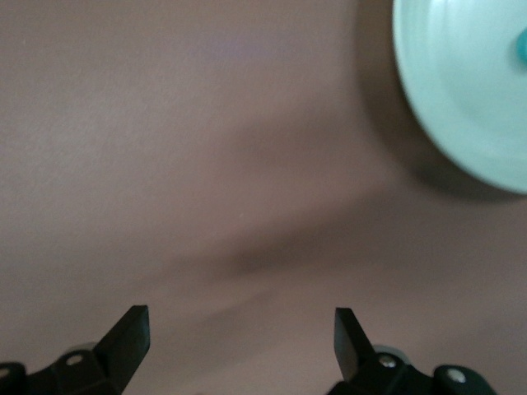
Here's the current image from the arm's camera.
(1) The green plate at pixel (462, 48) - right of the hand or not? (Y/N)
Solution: Y
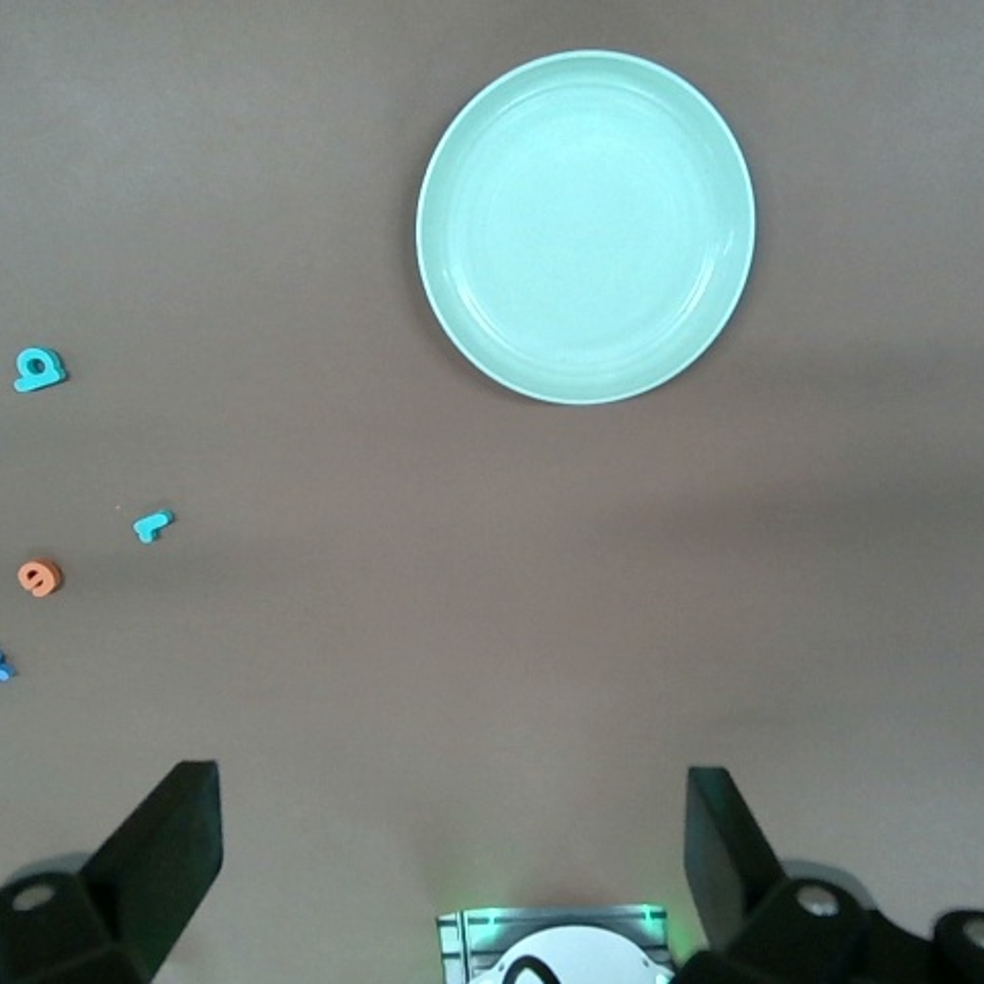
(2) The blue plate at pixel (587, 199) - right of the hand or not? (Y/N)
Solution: Y
